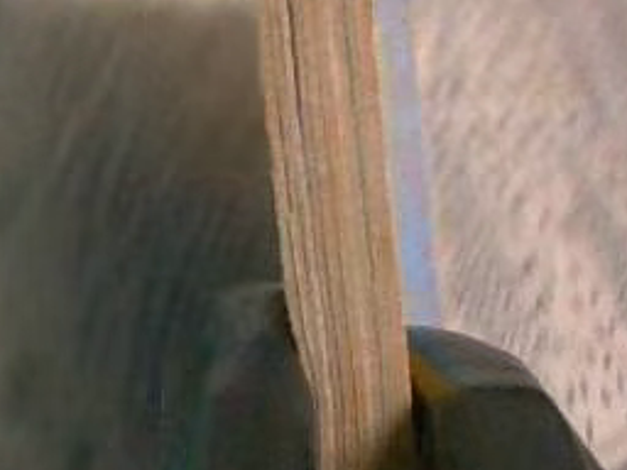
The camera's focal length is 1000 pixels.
the book located at (x=331, y=145) range from camera: 8 cm
closer: the surface at (x=500, y=135) or the surface at (x=94, y=42): The surface at (x=94, y=42)
the surface at (x=493, y=50) camera distance: 35 cm
estimated depth of the surface at (x=554, y=187): 35 cm
straight-line distance the surface at (x=554, y=187) to the book located at (x=331, y=145): 28 cm
depth of the surface at (x=295, y=72): 8 cm
3D distance between the surface at (x=493, y=50) and the surface at (x=295, y=72): 28 cm
the surface at (x=402, y=441) depth (from camera): 8 cm
